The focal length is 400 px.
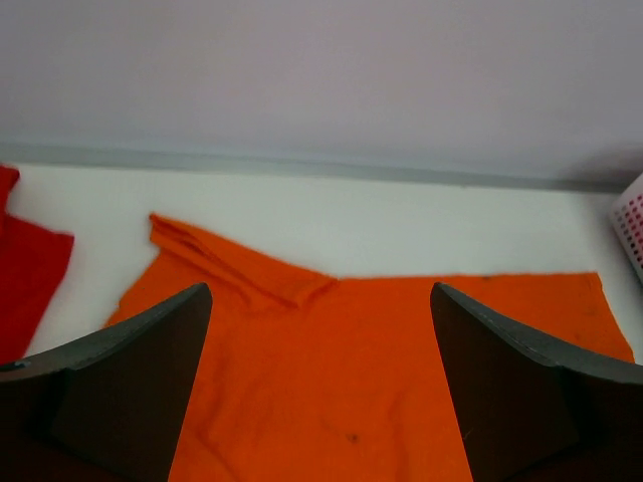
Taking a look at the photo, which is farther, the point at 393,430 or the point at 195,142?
the point at 195,142

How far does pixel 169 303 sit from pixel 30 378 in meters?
0.058

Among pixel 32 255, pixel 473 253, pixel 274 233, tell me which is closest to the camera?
pixel 32 255

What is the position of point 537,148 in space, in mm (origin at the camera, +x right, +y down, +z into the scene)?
(291, -135, 532)

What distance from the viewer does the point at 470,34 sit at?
34.2 cm

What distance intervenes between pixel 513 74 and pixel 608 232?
1.046ft

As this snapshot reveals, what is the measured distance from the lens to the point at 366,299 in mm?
402

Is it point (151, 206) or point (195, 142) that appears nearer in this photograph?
point (151, 206)

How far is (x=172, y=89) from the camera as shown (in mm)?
358

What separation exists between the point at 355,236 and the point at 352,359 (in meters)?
0.135

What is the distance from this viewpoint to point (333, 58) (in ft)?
1.142

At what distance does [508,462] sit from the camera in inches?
3.49

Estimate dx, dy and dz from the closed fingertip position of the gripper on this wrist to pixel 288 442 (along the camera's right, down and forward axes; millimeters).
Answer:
(-27, 144, 175)

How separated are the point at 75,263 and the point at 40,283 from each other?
3.5 cm

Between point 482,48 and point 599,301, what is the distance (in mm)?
355

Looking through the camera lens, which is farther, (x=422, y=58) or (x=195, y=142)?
(x=195, y=142)

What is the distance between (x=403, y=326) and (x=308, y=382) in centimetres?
11.5

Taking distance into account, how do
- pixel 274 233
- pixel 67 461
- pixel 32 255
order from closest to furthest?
1. pixel 67 461
2. pixel 32 255
3. pixel 274 233

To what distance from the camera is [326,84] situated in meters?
0.377

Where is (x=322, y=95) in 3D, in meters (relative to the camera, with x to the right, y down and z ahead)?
(-0.001, -0.150, 0.391)

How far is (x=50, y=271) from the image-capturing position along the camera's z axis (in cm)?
31.2

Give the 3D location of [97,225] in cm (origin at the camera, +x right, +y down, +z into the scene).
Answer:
(-20.6, -2.0, 35.7)

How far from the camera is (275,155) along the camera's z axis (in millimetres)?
463

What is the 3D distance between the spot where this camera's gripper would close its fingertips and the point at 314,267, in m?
0.254

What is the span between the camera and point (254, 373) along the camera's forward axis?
1.108 feet

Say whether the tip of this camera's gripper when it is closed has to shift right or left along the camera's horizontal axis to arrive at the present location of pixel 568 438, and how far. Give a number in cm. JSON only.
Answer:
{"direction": "right", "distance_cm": 4.4}

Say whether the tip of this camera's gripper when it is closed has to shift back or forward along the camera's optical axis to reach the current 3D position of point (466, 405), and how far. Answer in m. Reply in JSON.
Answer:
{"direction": "back", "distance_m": 0.035}
